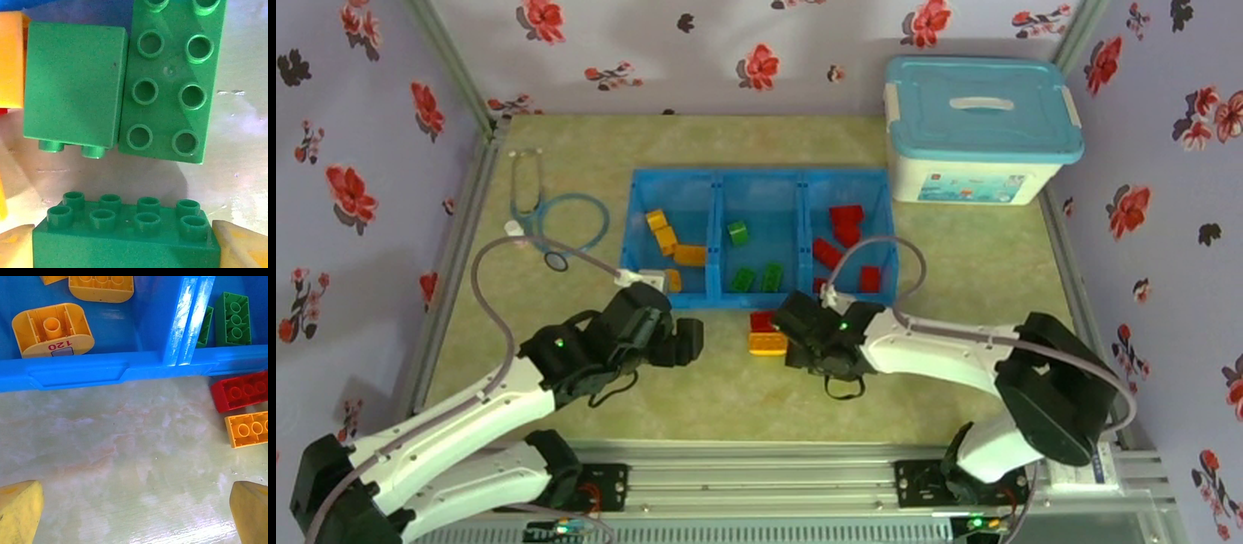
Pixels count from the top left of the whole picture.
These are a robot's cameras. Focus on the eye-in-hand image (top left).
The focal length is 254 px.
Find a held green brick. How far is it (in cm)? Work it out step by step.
Pixel: (124, 233)
Endpoints: (33, 239), (220, 251)
Size in the image = sqrt((220 - 33)**2 + (251 - 239)**2) = 187 px
True size ~ 5.8 cm
Distance = focal length * true size / size in the image = 254 * 5.8 / 187 = 7.9 cm
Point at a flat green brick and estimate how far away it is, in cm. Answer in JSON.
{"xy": [173, 67], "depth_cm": 8.7}
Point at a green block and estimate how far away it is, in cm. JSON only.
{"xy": [75, 80], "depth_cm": 8.2}
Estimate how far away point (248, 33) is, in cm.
10.1
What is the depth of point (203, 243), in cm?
7.9
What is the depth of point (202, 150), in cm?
9.0
